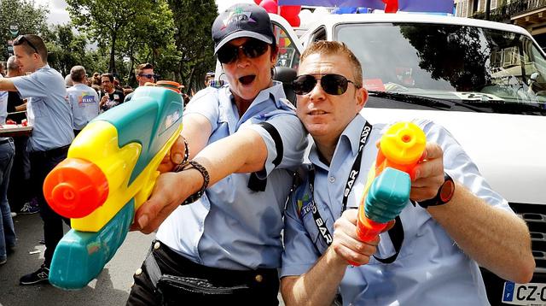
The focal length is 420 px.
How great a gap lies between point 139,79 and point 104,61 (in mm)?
52484

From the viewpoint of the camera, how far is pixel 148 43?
30.8 meters

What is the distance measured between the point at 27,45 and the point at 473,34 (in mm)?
4158

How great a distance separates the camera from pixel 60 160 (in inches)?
171

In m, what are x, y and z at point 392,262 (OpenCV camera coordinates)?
(0.45, 0.41, 1.58)

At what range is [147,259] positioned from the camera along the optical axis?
6.40 ft

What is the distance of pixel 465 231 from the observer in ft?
4.56

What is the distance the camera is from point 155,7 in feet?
95.8

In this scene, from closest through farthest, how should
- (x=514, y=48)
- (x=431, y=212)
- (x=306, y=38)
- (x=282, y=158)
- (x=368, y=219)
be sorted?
1. (x=368, y=219)
2. (x=431, y=212)
3. (x=282, y=158)
4. (x=514, y=48)
5. (x=306, y=38)

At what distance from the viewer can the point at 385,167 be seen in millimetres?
1054

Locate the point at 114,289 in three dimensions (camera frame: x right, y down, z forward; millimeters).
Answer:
(-1527, 1313, 4070)

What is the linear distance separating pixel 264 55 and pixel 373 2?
4.63 m

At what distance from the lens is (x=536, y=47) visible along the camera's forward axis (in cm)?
385

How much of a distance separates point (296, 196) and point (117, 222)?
0.99 m

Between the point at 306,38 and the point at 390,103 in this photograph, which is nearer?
the point at 390,103

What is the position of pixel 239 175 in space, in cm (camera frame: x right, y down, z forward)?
(-13, 9, 168)

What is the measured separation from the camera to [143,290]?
1885mm

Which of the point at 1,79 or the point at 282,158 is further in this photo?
the point at 1,79

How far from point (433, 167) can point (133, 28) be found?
98.5ft

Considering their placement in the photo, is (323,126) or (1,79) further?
(1,79)

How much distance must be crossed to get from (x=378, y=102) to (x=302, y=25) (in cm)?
460

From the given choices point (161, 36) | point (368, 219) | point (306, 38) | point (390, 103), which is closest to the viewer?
point (368, 219)

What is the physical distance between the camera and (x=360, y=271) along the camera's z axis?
1656 millimetres
